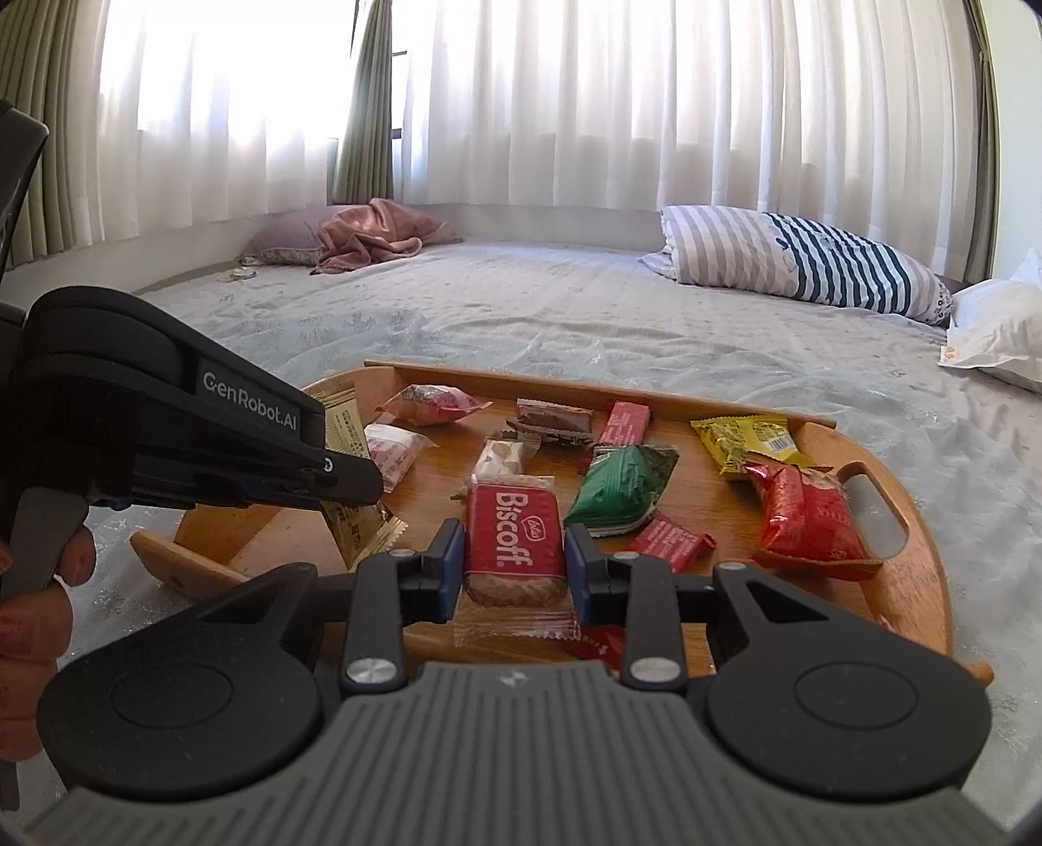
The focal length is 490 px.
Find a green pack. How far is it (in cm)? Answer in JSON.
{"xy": [619, 489], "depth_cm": 22.5}
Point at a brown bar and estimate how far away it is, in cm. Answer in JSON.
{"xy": [554, 416], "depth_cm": 29.9}
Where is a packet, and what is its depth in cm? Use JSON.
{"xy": [355, 520], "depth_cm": 17.8}
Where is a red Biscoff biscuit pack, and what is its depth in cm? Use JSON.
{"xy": [514, 540], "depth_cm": 13.1}
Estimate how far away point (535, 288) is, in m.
0.856
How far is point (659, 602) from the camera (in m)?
0.076
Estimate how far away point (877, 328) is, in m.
0.836
